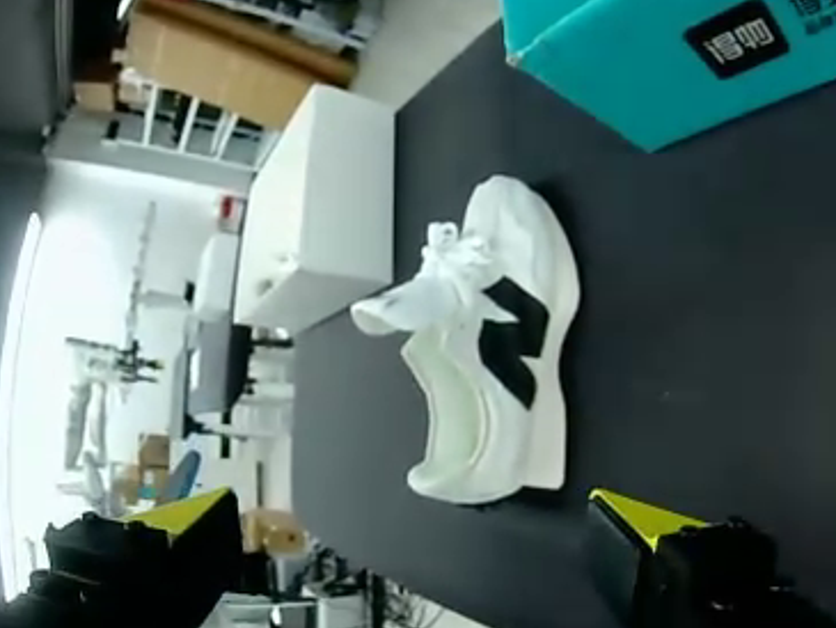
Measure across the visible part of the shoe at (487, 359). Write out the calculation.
Actual size ≈ 23.5 cm
Endpoints: (442, 226), (530, 484)
Apparent size = √((530 − 442)² + (484 − 226)²) = 273 px
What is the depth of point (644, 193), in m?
0.344
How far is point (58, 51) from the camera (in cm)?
315.6
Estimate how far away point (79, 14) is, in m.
3.128
